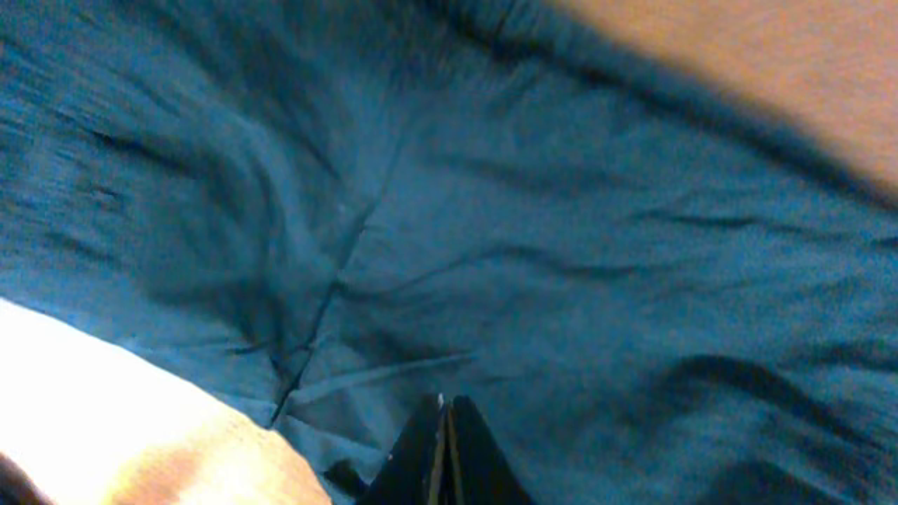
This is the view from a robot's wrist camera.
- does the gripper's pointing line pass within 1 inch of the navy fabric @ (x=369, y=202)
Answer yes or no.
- no
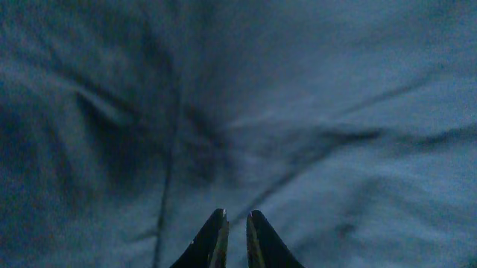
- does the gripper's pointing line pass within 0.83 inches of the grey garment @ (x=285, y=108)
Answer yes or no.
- no
